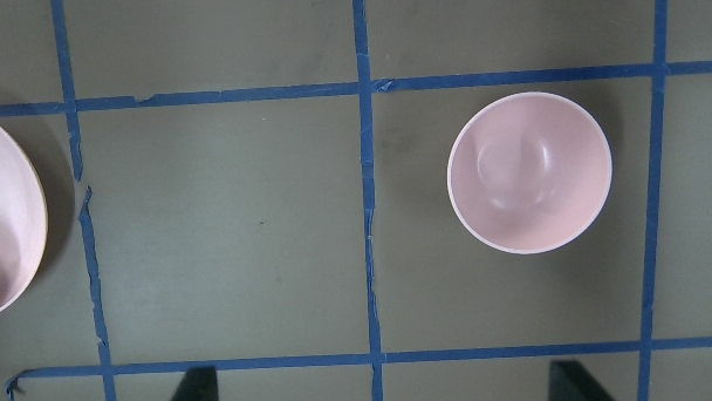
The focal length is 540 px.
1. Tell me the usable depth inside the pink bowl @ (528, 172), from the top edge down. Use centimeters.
~5.0 cm.
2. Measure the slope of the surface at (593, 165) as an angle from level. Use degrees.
~63 deg.
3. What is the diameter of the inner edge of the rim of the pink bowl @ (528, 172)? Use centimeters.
~11.2 cm.
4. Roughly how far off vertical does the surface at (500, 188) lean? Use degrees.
~85 deg.
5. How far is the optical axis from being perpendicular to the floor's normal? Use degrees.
~77 deg.
